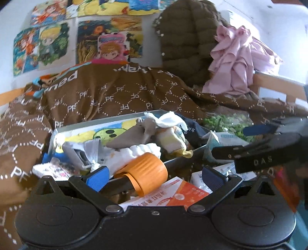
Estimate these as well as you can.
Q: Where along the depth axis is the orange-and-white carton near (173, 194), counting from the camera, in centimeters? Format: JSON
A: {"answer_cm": 17}
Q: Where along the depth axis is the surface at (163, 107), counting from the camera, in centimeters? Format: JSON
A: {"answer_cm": 52}
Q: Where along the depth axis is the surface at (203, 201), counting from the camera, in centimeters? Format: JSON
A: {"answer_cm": 6}
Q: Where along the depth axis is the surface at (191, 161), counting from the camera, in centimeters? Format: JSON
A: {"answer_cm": 26}
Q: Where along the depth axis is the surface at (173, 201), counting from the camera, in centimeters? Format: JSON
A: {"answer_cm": 15}
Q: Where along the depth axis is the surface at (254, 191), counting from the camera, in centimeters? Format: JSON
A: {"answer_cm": 6}
